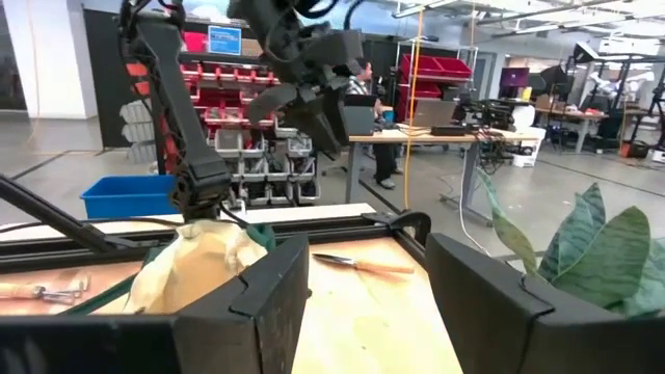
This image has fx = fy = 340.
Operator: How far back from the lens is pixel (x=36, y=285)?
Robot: roughly 1.5ft
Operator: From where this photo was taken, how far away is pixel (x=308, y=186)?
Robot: roughly 7.8ft
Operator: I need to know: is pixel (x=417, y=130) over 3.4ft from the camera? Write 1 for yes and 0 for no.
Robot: 1
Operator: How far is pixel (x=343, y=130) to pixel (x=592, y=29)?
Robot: roughly 21.3ft
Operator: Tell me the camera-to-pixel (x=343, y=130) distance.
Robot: roughly 1.4ft
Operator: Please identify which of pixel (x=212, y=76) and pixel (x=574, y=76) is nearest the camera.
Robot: pixel (x=212, y=76)
